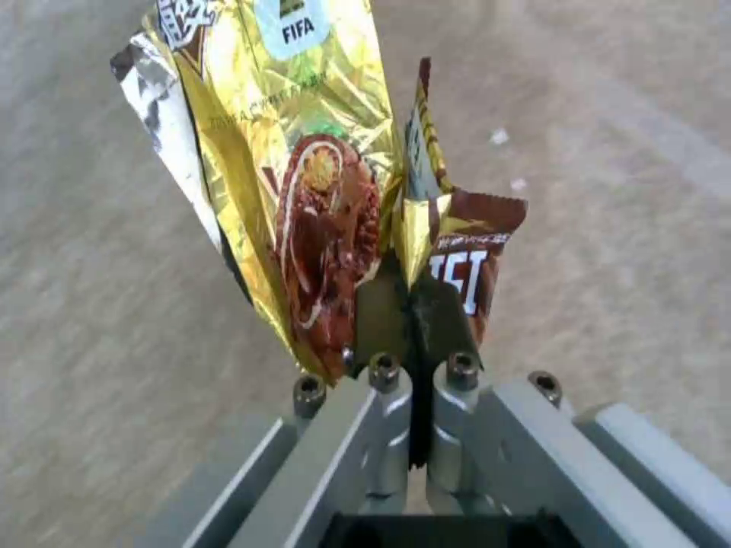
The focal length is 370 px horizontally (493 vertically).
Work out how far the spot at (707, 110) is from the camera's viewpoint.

Approximately 32.5 cm.

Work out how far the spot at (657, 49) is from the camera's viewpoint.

Approximately 35.3 cm.

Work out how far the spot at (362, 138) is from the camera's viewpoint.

Approximately 14.1 cm.

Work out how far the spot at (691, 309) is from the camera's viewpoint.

Approximately 23.8 cm.

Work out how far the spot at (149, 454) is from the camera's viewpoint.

Approximately 16.2 cm.

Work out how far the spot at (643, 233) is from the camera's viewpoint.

Approximately 25.8 cm.

